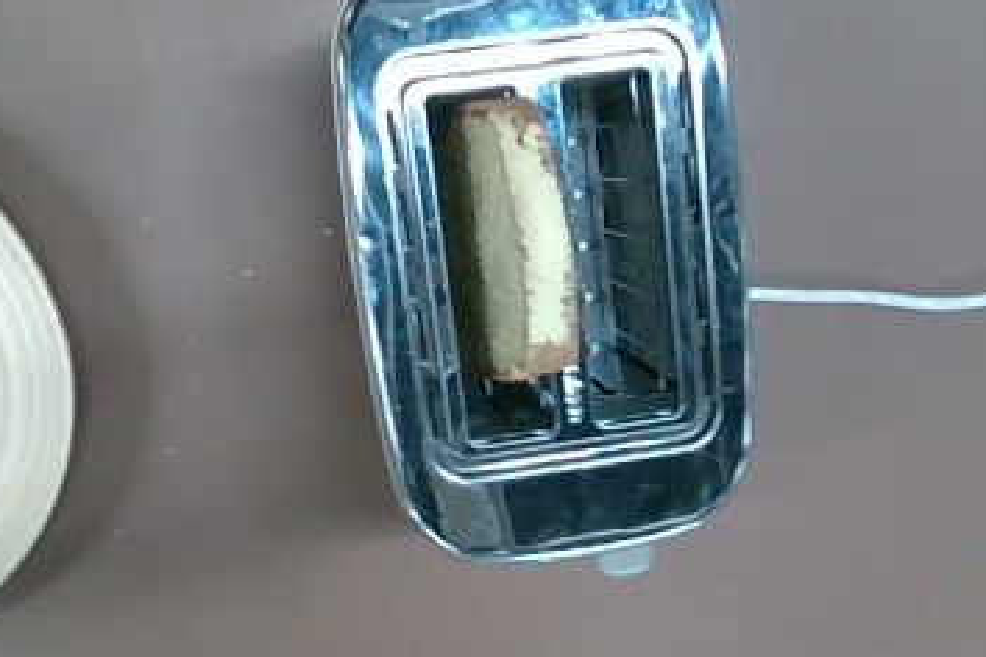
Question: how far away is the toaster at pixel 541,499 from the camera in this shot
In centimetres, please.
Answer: 43.9

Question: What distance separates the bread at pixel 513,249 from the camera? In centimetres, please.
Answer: 39.7

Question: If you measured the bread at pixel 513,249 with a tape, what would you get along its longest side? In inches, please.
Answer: 4.2

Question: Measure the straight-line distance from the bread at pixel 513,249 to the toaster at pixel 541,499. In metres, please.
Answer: 0.106

